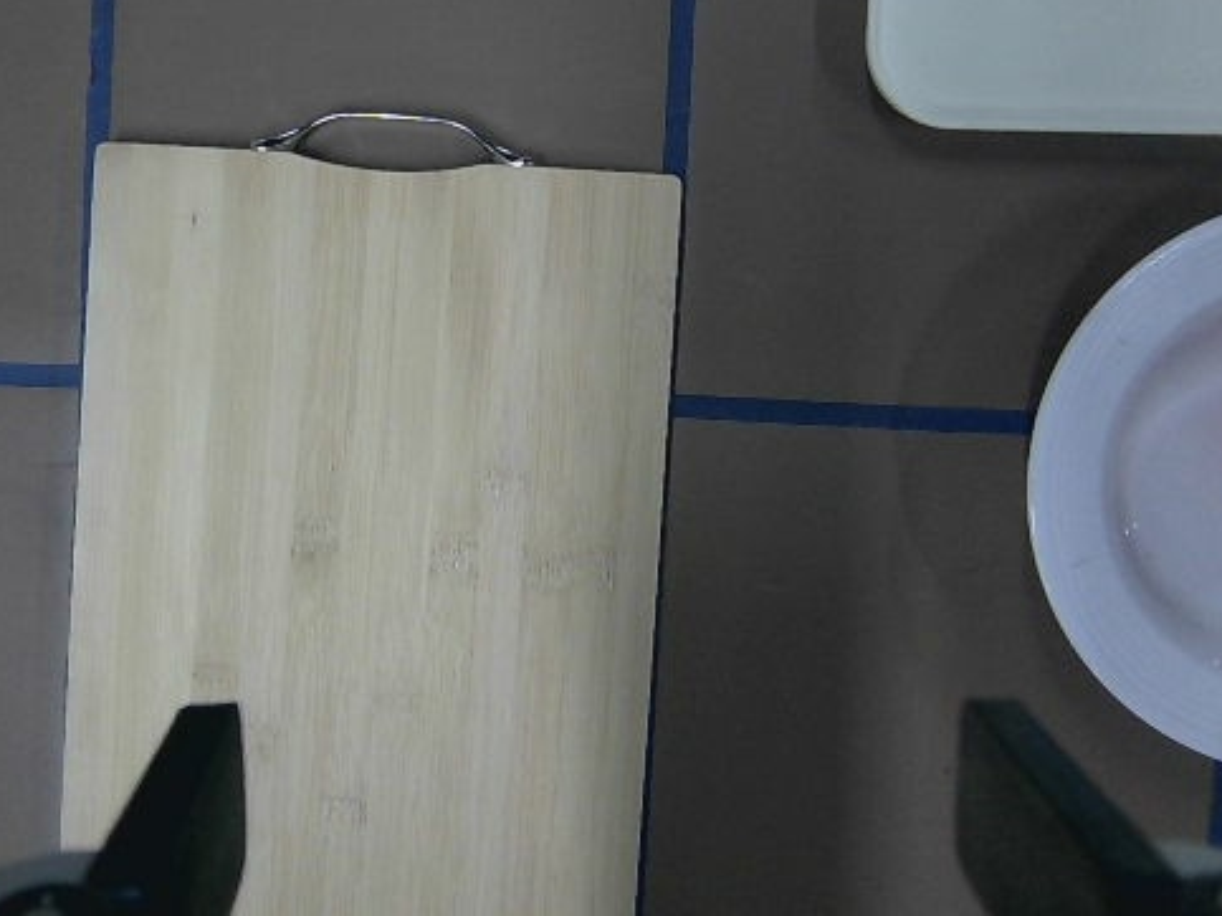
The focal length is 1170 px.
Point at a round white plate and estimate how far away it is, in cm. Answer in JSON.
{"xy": [1170, 573], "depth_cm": 47.1}
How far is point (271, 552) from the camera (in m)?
0.493
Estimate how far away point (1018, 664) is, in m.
0.489
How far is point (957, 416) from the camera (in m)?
0.487
